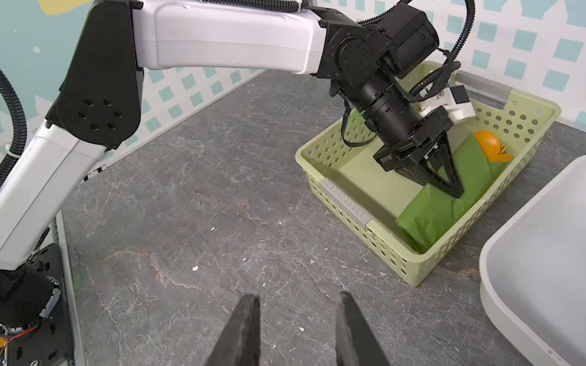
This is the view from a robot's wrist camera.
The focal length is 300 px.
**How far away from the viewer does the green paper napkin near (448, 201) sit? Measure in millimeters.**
Around 395 mm.

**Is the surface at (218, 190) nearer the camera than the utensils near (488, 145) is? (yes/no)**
No.

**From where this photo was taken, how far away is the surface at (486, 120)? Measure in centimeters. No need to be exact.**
Around 46 cm.

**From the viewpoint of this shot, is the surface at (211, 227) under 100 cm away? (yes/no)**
Yes.

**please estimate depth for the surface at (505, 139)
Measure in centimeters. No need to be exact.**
Around 45 cm.

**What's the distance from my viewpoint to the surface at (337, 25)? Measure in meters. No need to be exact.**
Around 0.30 m.

